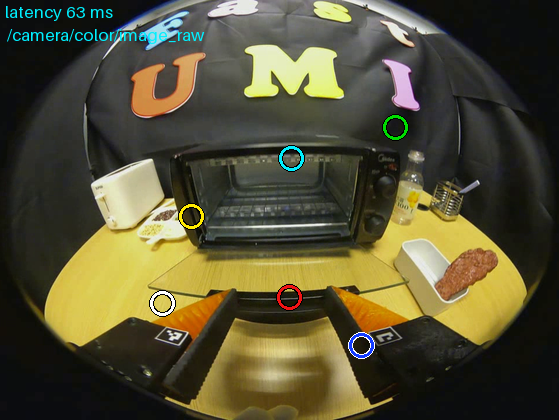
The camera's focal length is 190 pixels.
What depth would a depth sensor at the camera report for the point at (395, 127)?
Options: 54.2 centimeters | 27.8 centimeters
54.2 centimeters
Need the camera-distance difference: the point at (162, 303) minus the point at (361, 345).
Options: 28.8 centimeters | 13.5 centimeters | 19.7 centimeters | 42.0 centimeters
13.5 centimeters
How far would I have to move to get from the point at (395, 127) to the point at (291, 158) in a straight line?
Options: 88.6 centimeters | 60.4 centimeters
60.4 centimeters
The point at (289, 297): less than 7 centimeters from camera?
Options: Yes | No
No
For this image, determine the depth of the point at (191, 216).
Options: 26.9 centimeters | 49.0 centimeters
26.9 centimeters
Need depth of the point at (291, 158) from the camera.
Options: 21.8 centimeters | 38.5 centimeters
21.8 centimeters
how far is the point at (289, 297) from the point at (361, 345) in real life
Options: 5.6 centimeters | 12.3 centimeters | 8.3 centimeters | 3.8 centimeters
8.3 centimeters
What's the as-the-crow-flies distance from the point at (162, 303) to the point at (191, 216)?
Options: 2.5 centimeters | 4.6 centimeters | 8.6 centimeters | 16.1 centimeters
16.1 centimeters
